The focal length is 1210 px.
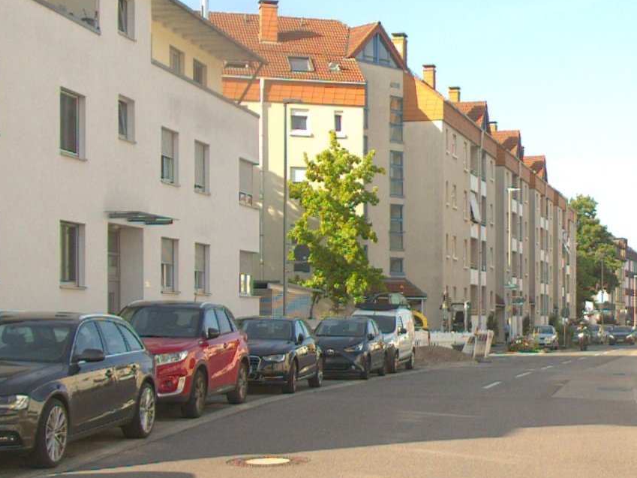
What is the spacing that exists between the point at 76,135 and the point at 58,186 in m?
1.60

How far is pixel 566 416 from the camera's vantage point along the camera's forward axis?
17747 mm

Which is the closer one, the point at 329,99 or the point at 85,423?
the point at 85,423

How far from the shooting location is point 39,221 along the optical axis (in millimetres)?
25918

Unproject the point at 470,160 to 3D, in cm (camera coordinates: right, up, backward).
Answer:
(957, 475, -7638)

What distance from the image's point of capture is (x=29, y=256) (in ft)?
83.5

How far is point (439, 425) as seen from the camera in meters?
15.9

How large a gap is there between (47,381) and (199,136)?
2327 centimetres

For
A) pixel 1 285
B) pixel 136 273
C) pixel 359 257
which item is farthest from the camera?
pixel 359 257

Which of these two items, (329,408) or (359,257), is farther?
(359,257)

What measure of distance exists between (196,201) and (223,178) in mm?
2210

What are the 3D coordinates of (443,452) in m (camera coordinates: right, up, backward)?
(1.32, -2.16, -12.70)

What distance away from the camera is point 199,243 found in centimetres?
3453

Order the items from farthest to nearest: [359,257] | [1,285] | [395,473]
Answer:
1. [359,257]
2. [1,285]
3. [395,473]

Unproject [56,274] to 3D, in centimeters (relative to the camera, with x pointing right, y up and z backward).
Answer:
(-553, -73, -2653)

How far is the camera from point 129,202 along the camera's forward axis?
30180 millimetres

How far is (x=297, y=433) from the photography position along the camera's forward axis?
50.2ft

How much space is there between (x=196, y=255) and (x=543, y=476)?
24.2m

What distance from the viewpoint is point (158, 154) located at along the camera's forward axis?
3202cm

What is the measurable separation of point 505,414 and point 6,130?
39.6 ft

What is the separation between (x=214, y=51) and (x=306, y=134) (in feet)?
75.7

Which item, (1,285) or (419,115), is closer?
(1,285)

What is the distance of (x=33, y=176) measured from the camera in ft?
84.1
